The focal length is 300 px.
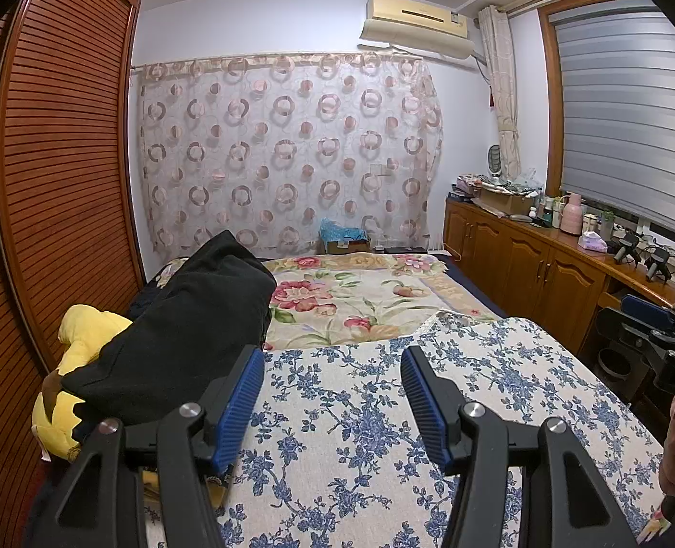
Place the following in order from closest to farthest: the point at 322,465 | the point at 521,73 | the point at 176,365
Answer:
the point at 176,365, the point at 322,465, the point at 521,73

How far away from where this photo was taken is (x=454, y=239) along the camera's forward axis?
2.22 metres

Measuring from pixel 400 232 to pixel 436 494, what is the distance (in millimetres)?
2128

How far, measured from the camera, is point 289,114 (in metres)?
1.82

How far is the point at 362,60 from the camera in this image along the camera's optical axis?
67.84 inches

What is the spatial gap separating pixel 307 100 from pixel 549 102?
5.578 ft

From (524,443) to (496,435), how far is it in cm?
1.2

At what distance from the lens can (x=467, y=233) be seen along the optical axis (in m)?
2.02

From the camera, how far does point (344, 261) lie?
1.50 m

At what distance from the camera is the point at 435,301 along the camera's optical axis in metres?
1.14

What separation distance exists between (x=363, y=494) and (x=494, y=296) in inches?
72.58

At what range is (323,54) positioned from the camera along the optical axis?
1.67 meters

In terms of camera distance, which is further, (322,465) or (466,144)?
(466,144)

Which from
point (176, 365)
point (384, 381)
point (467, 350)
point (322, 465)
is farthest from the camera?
point (467, 350)

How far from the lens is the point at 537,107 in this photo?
1.48 metres

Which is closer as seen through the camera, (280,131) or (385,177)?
(280,131)

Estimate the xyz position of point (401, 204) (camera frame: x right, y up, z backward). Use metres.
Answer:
(0.488, 0.527, -2.165)

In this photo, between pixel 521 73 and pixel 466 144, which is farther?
pixel 466 144

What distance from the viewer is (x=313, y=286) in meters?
1.27

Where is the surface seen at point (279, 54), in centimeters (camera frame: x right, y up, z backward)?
(-39.5, 154.0, -161.9)

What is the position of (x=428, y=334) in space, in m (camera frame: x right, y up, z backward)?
(0.154, -0.102, -0.476)

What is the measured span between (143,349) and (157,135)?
2.09 m

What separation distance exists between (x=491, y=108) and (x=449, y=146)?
565 mm
